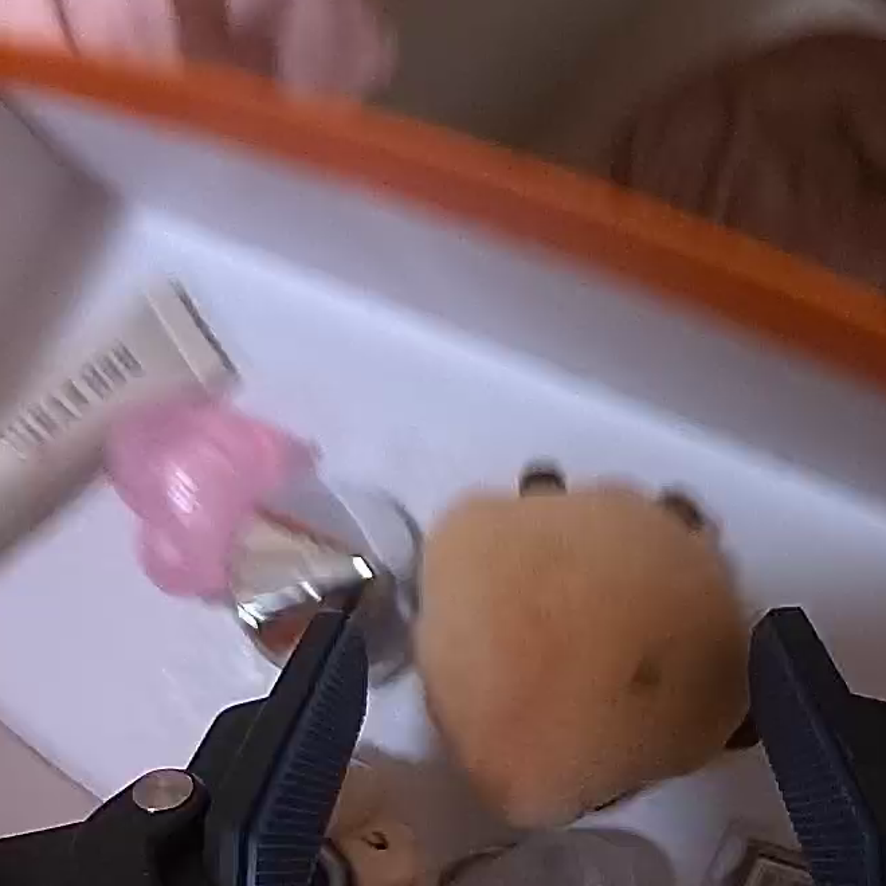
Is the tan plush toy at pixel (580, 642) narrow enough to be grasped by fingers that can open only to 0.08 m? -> Yes
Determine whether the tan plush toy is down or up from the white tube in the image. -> down
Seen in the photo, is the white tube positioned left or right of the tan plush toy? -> left
